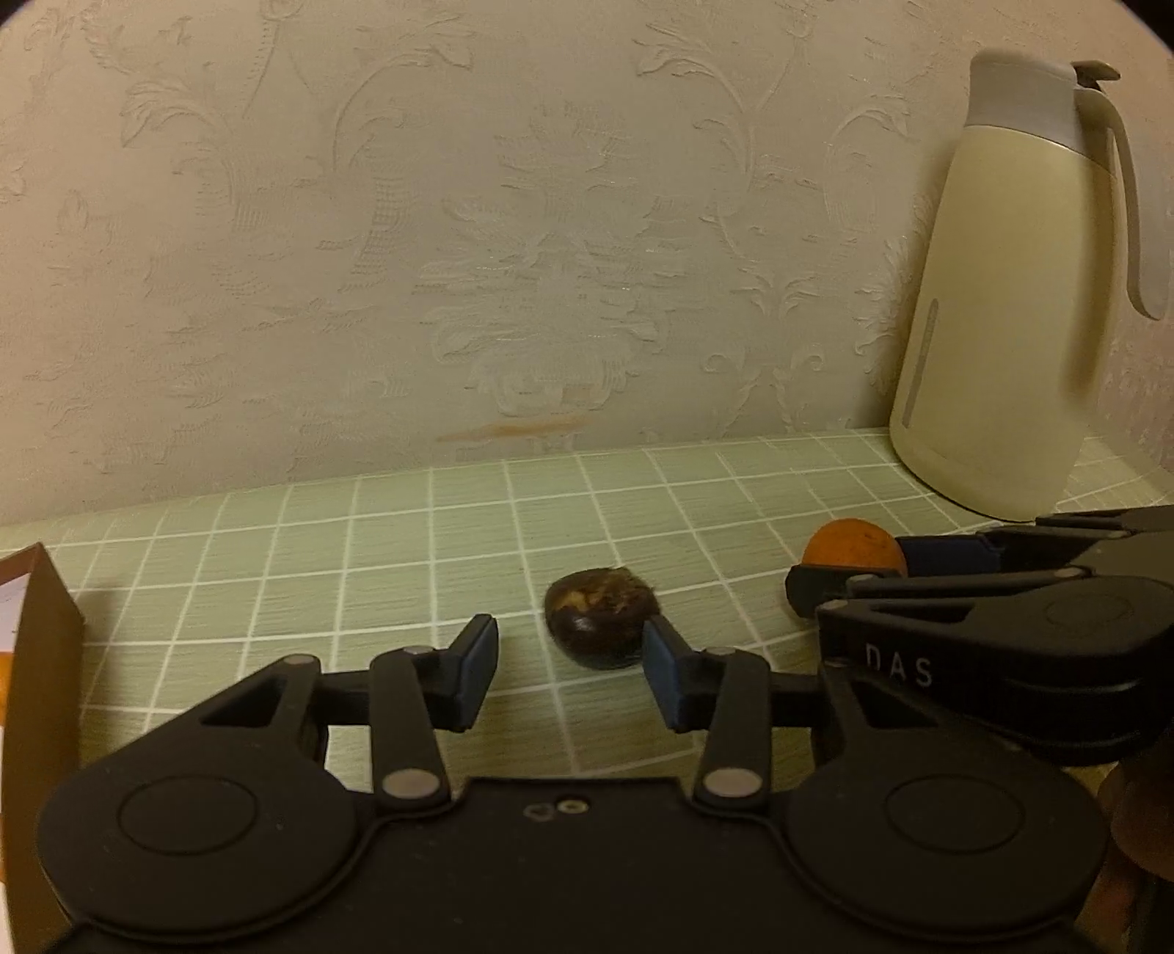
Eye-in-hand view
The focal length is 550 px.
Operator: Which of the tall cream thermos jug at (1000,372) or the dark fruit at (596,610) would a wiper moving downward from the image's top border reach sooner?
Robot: the tall cream thermos jug
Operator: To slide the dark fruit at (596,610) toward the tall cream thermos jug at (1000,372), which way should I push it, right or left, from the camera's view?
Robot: right
